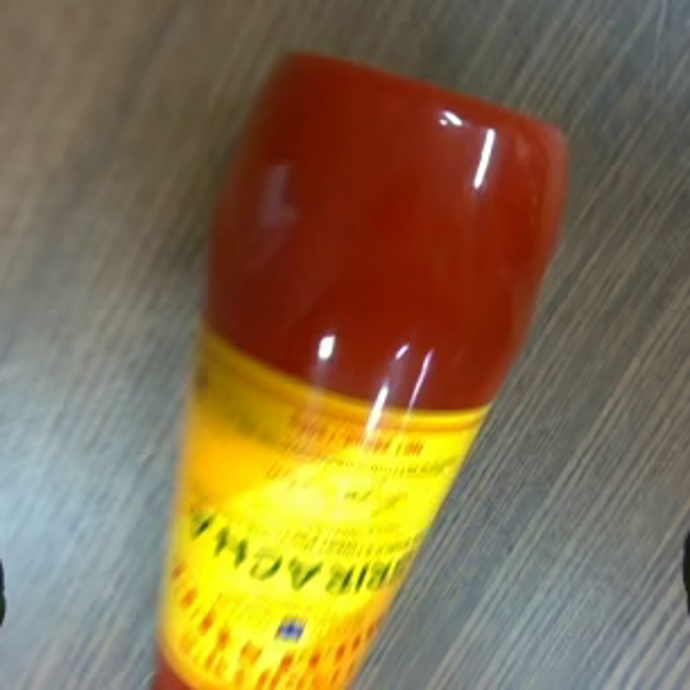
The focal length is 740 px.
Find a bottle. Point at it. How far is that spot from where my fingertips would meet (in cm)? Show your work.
Where the fingertips would meet: pixel (348, 544), depth: about 9.5 cm
Bottle: pixel (390, 204), depth: about 11.7 cm
Forward = object depth - fingertip depth = 11.7 - 9.5 = 2.2 cm
Right of the fingertips: about 0.6 cm
Down from the fingertips: about -4.6 cm
Straight-line distance = sqrt(forward^2 + right^2 + down^2) = sqrt(2.2^2 + 0.6^2 + (-4.6)^2) = 5.1 cm
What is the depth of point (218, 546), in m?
0.13
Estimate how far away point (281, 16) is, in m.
0.16
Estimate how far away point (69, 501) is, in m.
0.18
